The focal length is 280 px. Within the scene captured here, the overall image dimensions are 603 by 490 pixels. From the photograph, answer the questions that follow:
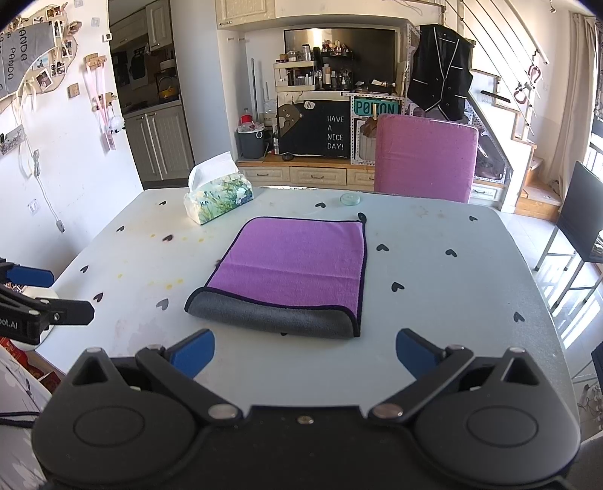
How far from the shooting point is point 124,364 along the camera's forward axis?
73mm

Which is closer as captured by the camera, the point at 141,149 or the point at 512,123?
the point at 512,123

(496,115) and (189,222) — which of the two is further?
(496,115)

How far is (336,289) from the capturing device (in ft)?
1.632

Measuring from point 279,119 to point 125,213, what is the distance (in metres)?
1.717

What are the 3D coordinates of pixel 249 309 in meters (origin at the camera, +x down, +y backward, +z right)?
(0.079, -0.452, -0.096)

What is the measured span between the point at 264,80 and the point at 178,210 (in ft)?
7.020

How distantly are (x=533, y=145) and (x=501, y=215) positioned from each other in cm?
71.5

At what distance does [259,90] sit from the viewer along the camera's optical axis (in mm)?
2275

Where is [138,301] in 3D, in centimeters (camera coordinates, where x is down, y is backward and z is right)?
(8.2, -49.0, -34.2)

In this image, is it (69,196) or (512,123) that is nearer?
(69,196)

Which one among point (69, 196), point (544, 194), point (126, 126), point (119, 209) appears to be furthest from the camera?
point (126, 126)

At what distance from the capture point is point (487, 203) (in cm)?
210.8

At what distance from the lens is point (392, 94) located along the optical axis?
184.3cm

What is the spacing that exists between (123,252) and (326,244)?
521mm

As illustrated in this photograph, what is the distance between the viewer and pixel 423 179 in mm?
1834

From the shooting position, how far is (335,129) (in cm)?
204.6

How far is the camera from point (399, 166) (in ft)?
5.954

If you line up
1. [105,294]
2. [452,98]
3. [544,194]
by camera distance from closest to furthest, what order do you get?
1. [105,294]
2. [452,98]
3. [544,194]

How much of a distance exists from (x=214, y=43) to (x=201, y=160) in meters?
1.108

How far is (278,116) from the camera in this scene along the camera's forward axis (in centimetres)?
209.6

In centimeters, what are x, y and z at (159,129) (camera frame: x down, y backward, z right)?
(-126.3, -221.1, -142.6)

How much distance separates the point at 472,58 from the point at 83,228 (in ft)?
8.456
